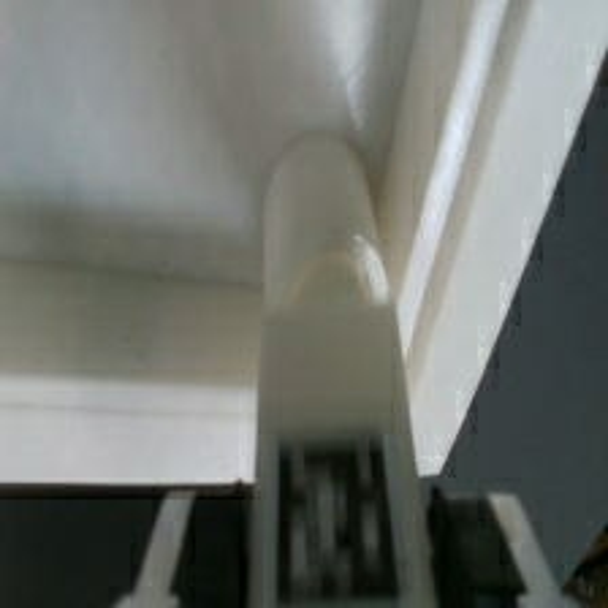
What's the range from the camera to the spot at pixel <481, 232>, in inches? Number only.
4.3

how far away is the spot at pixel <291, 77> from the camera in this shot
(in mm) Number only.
115

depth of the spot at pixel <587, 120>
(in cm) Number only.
13.4

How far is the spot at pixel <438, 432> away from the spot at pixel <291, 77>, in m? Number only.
0.080

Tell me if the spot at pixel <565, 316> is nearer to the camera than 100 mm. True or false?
False

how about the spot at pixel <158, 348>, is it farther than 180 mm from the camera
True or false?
False

